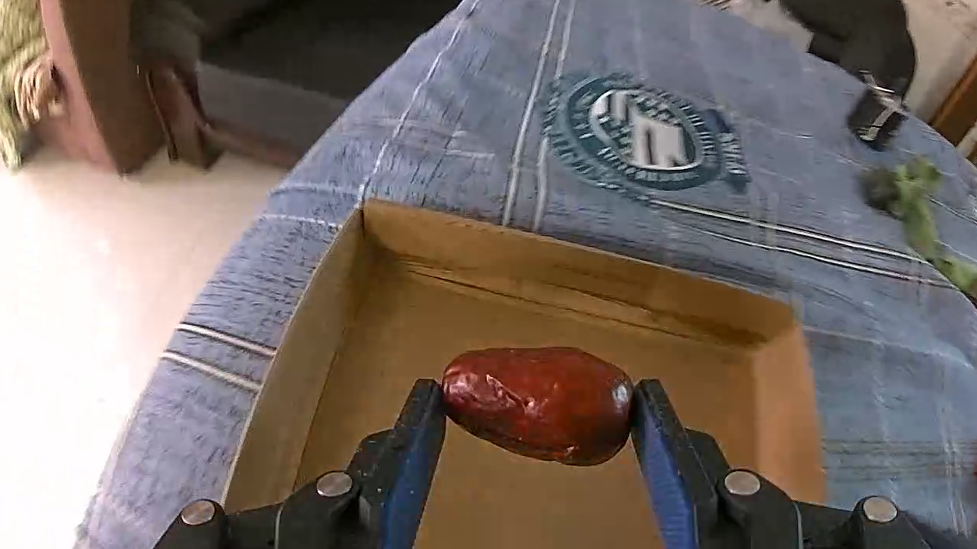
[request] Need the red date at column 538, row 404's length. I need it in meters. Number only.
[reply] 0.044
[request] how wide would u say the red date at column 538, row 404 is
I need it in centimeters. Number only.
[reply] 2.6
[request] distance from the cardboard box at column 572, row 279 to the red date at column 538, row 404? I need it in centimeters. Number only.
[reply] 10.4
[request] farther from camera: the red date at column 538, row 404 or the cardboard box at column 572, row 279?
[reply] cardboard box
